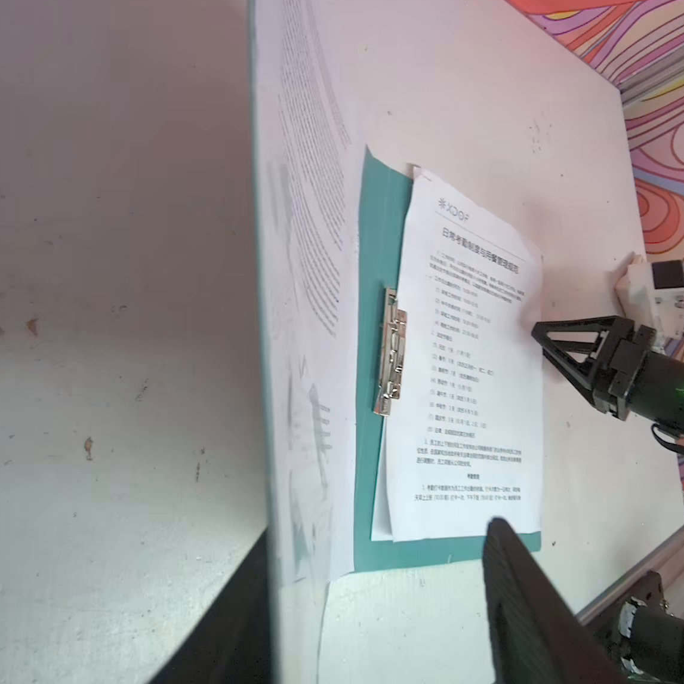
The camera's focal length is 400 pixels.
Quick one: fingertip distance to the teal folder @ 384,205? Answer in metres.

Roughly 0.291 metres

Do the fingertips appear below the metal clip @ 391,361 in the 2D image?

Yes

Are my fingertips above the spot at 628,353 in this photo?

No

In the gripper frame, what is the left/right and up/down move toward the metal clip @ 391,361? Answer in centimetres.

Right: 1.2 centimetres; down: 8.7 centimetres

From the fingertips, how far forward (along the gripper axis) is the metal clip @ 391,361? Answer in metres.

Roughly 0.216 metres

